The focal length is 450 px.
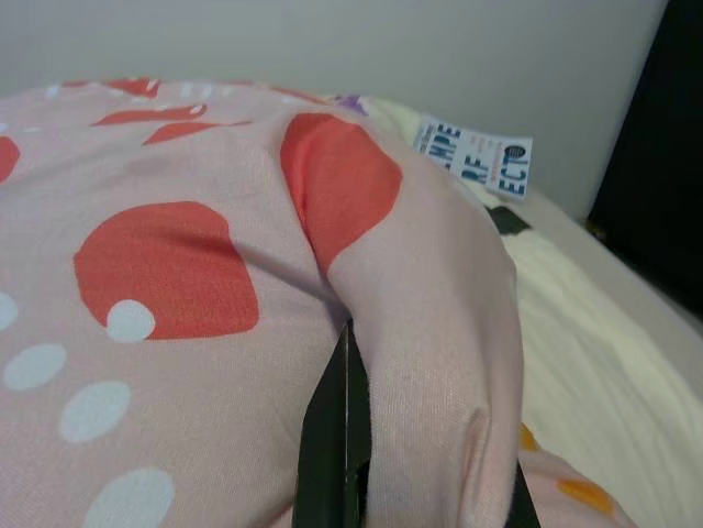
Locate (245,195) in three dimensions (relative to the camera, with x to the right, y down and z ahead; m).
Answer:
(-0.028, -0.018, 0.121)

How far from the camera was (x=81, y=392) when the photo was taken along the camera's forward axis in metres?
0.09

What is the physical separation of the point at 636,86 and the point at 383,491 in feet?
4.64

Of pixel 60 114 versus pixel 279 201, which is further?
pixel 60 114

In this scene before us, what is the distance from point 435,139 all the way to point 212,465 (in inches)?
30.49

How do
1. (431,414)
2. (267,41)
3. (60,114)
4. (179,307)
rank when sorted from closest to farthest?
(431,414)
(179,307)
(60,114)
(267,41)

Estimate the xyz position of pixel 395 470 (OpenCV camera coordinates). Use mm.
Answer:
(7, 31, 66)

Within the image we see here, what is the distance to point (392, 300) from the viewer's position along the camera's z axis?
84 mm

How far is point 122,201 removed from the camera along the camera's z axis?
0.12 meters

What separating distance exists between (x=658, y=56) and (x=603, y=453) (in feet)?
3.84

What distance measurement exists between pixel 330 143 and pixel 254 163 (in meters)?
0.02

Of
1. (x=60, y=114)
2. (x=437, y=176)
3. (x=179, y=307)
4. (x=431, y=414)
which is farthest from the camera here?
(x=60, y=114)

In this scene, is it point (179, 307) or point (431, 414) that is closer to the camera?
point (431, 414)

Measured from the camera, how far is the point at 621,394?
34.2 centimetres

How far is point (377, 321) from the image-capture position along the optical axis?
3.29 inches

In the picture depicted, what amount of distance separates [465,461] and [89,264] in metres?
0.09

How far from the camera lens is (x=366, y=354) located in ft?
0.27

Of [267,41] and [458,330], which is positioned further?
[267,41]

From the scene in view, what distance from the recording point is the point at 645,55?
113.4 centimetres

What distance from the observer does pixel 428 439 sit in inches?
2.62

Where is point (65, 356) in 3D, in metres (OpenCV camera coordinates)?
(-0.059, 0.020, 0.093)

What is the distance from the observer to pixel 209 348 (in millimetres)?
97

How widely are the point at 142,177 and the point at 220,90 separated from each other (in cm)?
11.3
